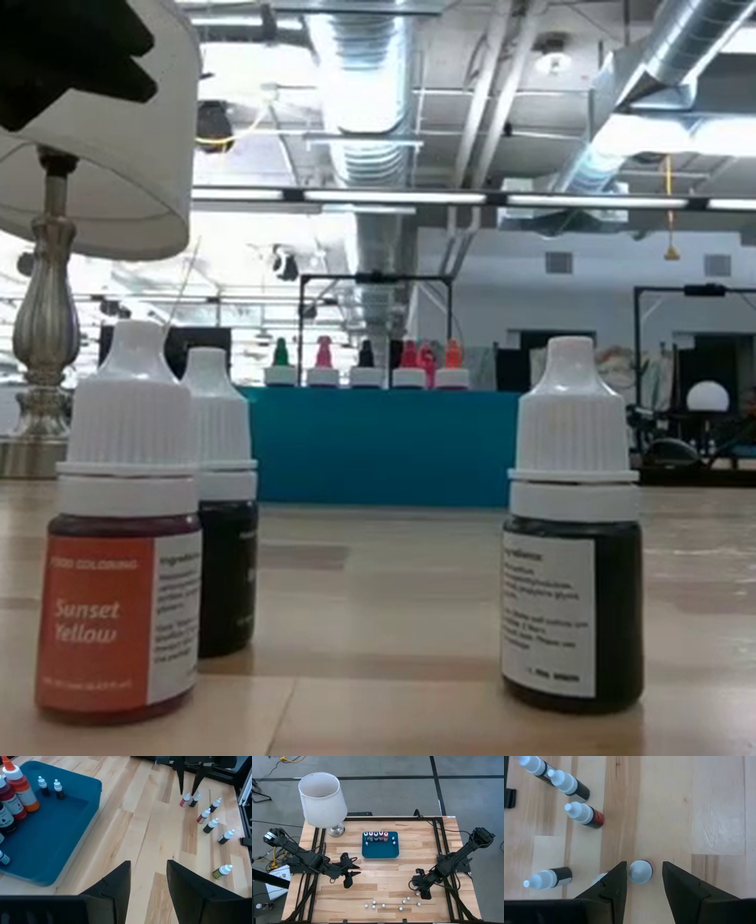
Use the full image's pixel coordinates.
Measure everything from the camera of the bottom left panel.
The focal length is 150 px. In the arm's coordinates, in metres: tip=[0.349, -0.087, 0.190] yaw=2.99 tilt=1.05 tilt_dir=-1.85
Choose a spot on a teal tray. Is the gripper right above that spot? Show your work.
Teal tray: at (56, 834)
Going straight down, the gripper lands at: (119, 922)
Error right in the image ≈ -0.150 m
Error up in the image ≈ 0.164 m
Image right, in the arm's axes = (cos(yaw), sin(yaw)) = (cos(2.99), sin(2.99)) = (-0.989, 0.151)
Image up, in the arm's axes = (-sin(yaw), cos(yaw)) = (-0.151, -0.989)
Move = error right × image right + error up × image up = -0.150 × (-0.989, 0.151) + 0.164 × (-0.151, -0.989) = (0.124, -0.185) m
Goal = tip + move = (0.349, -0.087) + (0.124, -0.185) = (0.473, -0.272) m
Distance to move = √(0.124² + (-0.185)²) = 0.223 m
Lined up (within 0.02 m)? 0.223 ≥ 0.02, so no
